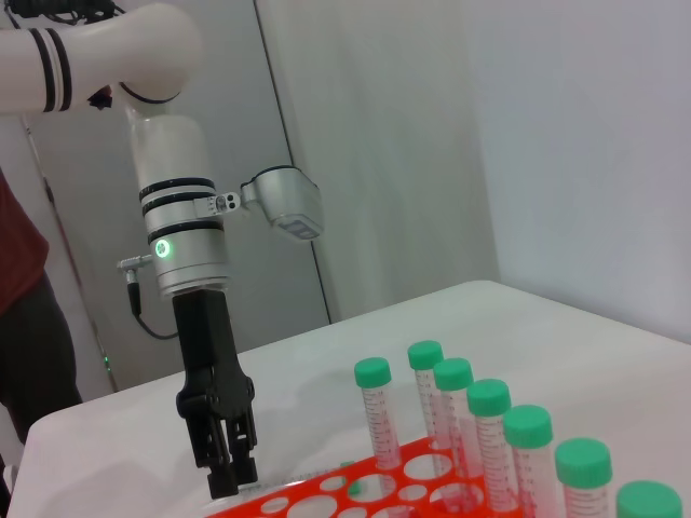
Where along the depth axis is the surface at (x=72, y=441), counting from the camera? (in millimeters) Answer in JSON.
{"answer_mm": 715}

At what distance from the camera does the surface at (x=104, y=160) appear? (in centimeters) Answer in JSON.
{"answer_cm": 182.7}

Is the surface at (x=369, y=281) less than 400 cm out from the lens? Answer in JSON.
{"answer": true}

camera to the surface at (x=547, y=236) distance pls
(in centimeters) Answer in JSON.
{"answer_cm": 78.5}

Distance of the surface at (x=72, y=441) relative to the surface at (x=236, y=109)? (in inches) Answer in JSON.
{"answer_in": 50.7}

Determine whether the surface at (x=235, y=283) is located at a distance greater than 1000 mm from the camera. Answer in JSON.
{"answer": true}

